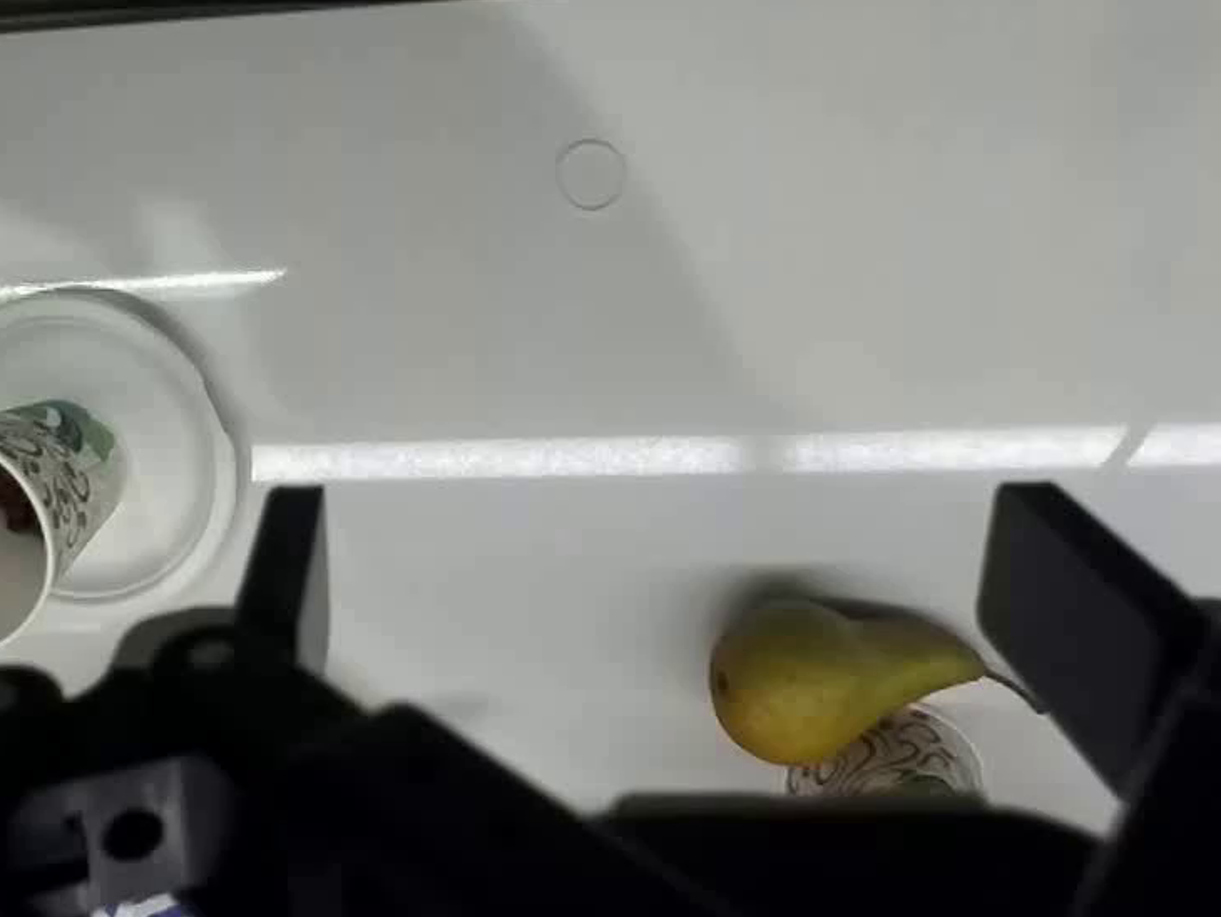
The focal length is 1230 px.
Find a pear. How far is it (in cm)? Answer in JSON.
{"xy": [818, 668], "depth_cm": 48.0}
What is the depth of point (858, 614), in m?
0.53
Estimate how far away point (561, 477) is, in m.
0.54
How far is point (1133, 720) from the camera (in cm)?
12.8
